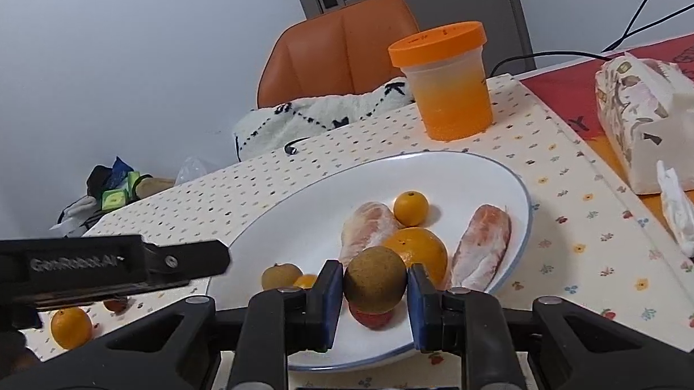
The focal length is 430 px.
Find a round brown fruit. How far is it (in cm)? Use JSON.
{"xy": [377, 275], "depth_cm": 12.7}
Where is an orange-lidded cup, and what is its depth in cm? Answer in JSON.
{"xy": [443, 67], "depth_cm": 39.7}
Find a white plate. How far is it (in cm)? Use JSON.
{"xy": [301, 231], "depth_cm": 31.9}
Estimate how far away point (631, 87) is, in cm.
25.3
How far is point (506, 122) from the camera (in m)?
0.42
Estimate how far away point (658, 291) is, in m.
0.17
